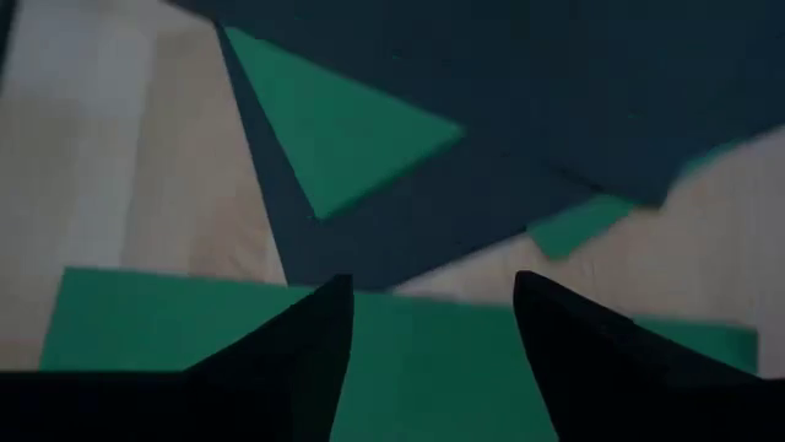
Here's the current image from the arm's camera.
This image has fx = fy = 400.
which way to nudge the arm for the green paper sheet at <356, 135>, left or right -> Left.
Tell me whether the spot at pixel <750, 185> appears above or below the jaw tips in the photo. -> Above.
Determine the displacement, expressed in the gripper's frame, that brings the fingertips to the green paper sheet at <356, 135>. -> 2.7 cm left, 2.9 cm up, 9.0 cm forward.
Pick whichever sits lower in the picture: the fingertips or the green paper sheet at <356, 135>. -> The fingertips.
